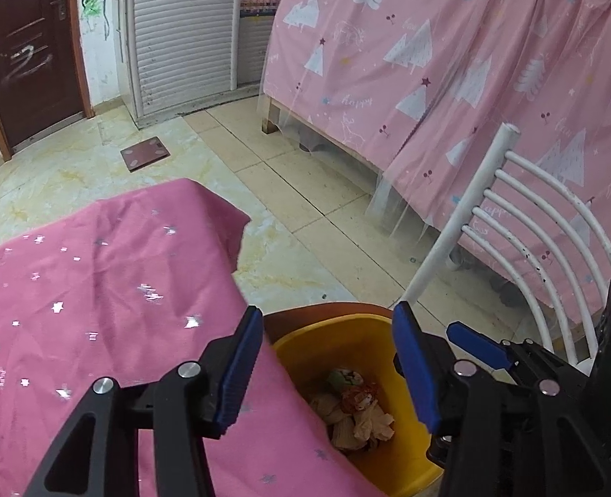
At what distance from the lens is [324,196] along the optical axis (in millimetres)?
1458

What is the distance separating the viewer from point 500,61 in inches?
27.49

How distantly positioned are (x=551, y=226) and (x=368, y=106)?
86.4 cm

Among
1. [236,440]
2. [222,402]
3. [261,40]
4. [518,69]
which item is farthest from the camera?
[261,40]

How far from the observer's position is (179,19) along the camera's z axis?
4.322ft

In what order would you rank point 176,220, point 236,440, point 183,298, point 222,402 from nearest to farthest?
point 222,402 → point 236,440 → point 183,298 → point 176,220

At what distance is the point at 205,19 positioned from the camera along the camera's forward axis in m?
1.423

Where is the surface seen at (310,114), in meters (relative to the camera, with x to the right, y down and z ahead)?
(0.016, -0.657, 1.375)

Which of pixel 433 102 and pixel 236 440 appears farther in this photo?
pixel 433 102

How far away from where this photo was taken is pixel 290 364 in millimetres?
373

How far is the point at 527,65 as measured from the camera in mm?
658

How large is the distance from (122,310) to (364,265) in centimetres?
109.0

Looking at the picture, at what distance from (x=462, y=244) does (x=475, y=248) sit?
0.059 metres

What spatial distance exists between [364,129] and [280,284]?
73.1cm

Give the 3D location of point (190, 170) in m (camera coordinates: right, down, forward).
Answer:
(-0.612, -0.402, 1.475)

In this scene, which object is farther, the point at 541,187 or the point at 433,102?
the point at 433,102

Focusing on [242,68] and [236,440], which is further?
[242,68]

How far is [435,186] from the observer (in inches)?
40.43

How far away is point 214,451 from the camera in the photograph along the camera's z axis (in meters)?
0.153

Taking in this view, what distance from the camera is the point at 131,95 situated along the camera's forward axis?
5.019ft

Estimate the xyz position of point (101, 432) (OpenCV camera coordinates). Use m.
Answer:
(-0.050, 0.044, 0.050)

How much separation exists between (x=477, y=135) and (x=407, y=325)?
40.51 inches

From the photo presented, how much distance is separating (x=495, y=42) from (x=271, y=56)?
3.677ft
